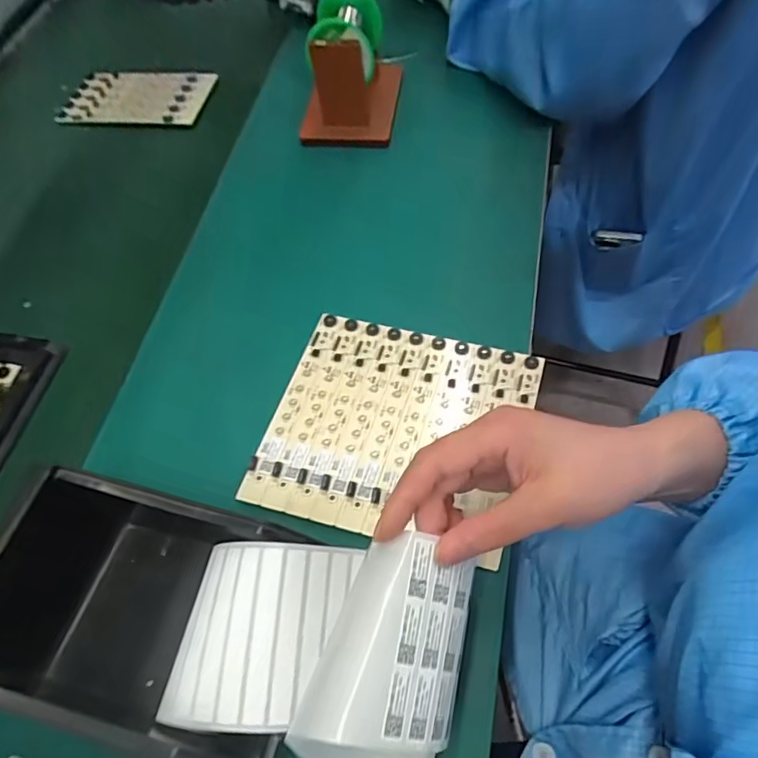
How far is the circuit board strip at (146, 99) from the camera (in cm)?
62.5
